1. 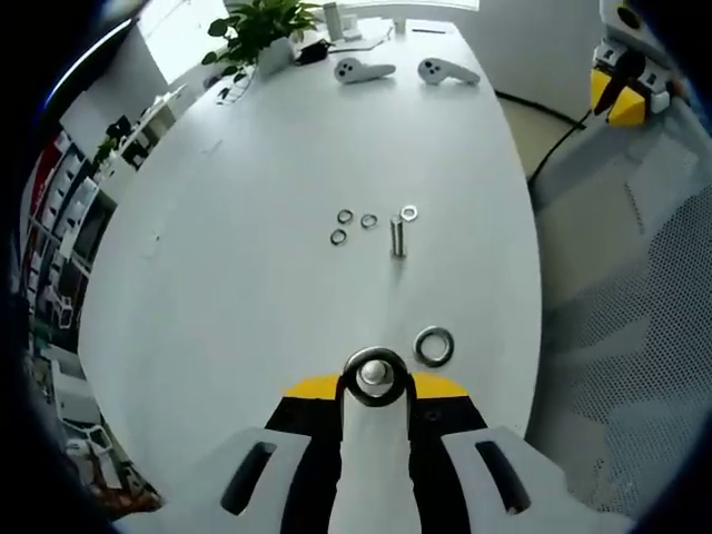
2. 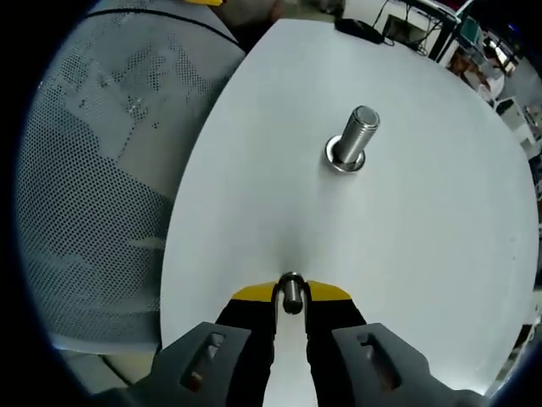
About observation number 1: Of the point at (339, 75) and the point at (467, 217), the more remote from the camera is the point at (339, 75).
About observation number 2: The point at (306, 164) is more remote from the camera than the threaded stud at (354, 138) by 50mm.
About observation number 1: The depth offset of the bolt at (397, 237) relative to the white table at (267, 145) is -147mm.
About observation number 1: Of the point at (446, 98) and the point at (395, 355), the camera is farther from the point at (446, 98).
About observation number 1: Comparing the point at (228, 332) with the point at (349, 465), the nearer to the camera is the point at (349, 465).
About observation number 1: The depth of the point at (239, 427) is 182mm.
